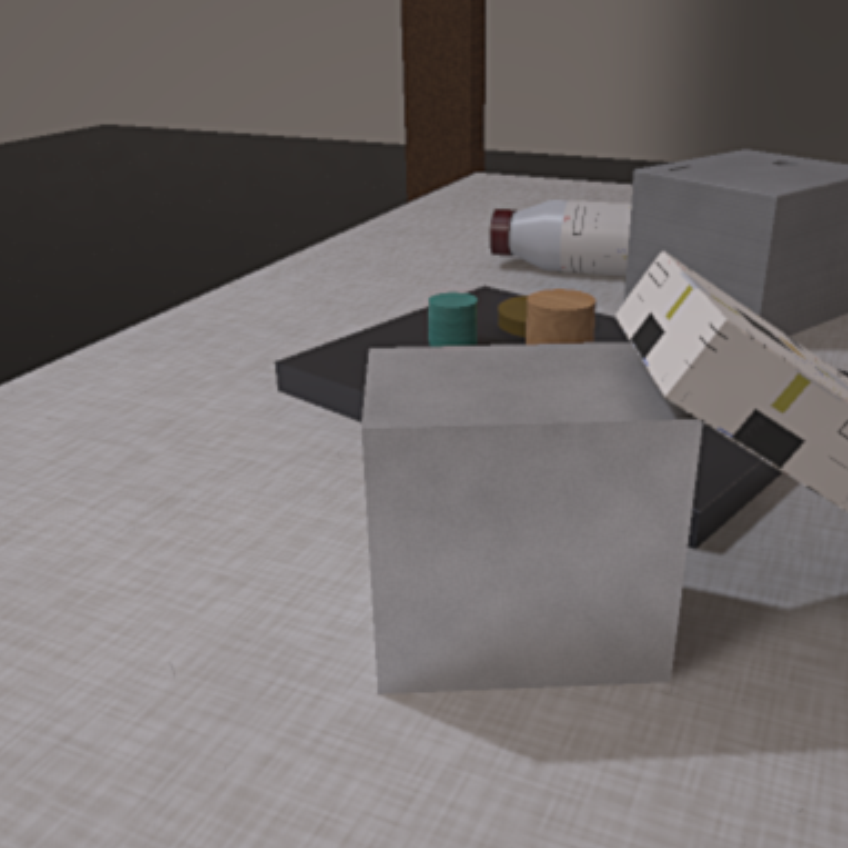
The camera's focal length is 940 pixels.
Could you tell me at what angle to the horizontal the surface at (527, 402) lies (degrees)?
0
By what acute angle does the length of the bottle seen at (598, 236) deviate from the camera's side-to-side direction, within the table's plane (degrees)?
18
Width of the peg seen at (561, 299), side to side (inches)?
1.2
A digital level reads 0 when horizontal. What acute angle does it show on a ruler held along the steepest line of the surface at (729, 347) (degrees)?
90
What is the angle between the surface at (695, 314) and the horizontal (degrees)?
56
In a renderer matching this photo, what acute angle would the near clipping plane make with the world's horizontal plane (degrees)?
65
